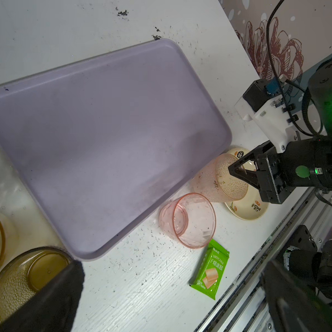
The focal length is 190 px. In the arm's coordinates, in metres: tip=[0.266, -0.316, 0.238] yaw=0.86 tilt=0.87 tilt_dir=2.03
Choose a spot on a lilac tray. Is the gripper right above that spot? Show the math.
Lilac tray: pixel (103, 144)
Spot straight below the gripper: (109, 241)
Gap right in the picture ~ -0.023 m
Gap up in the picture ~ 0.145 m
Picture right, in the arm's axes = (cos(yaw), sin(yaw)) = (cos(0.86), sin(0.86)) = (0.652, 0.758)
Picture up, in the arm's axes = (-sin(yaw), cos(yaw)) = (-0.758, 0.652)
Move = gap right * picture right + gap up * picture up = -0.023 * (0.652, 0.758) + 0.145 * (-0.758, 0.652) = (-0.125, 0.077) m
Target = tip + move = (0.266, -0.316) + (-0.125, 0.077) = (0.141, -0.239) m
Distance to move = sqrt((-0.125)**2 + 0.077**2) = 0.147 m
Lined up (within 0.02 m)? 0.147 >= 0.02, so no
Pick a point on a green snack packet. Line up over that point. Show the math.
Green snack packet: pixel (210, 273)
Spot straight below the gripper: (109, 241)
Gap right in the picture ~ 0.175 m
Gap up in the picture ~ -0.053 m
Picture right, in the arm's axes = (cos(yaw), sin(yaw)) = (cos(0.86), sin(0.86)) = (0.652, 0.758)
Picture up, in the arm's axes = (-sin(yaw), cos(yaw)) = (-0.758, 0.652)
Move = gap right * picture right + gap up * picture up = 0.175 * (0.652, 0.758) + (-0.053) * (-0.758, 0.652) = (0.154, 0.098) m
Target = tip + move = (0.266, -0.316) + (0.154, 0.098) = (0.420, -0.218) m
Distance to move = sqrt(0.154**2 + 0.098**2) = 0.183 m
Lined up before the move (within 0.02 m)? 0.183 >= 0.02, so no
